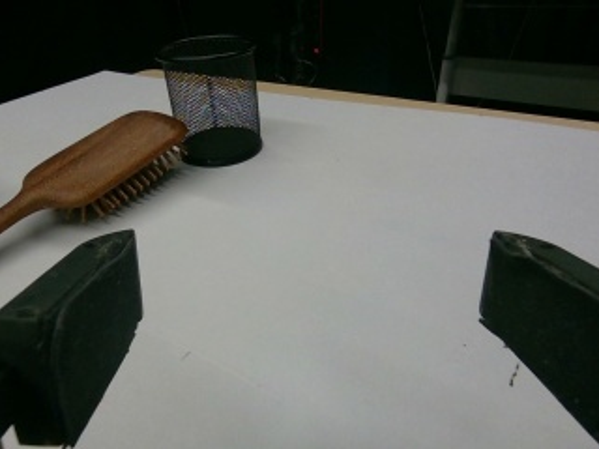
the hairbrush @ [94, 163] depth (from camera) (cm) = 29
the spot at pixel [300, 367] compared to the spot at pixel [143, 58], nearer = spot at pixel [300, 367]
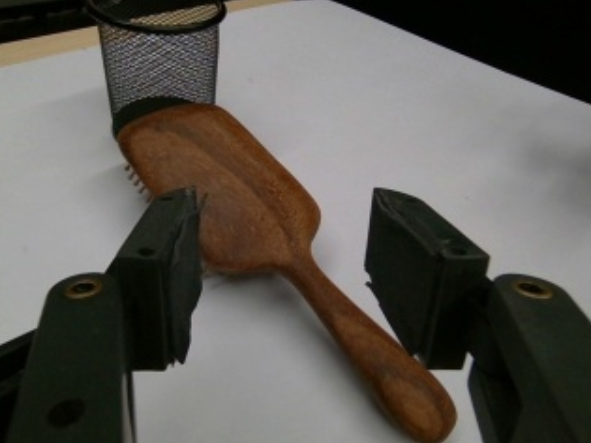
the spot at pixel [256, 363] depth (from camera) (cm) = 20
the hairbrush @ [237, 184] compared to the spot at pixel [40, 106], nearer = hairbrush @ [237, 184]
